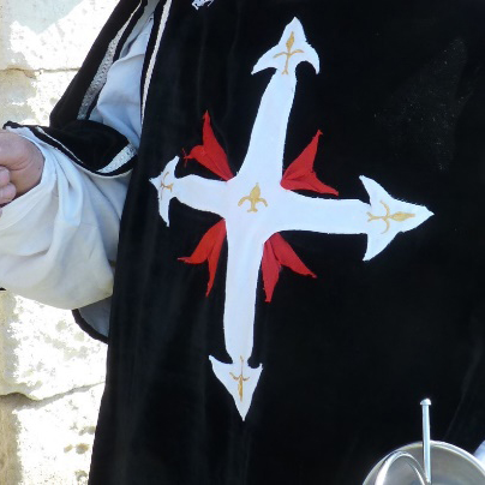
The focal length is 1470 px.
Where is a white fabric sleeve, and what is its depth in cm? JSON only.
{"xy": [69, 209], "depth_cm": 139.1}
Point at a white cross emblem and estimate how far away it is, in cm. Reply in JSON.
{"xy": [273, 207], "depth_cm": 128.1}
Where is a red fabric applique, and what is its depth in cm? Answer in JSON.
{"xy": [209, 251], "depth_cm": 133.7}
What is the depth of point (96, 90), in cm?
150.5
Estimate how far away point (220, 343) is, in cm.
132.7
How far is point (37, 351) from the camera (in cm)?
204.3
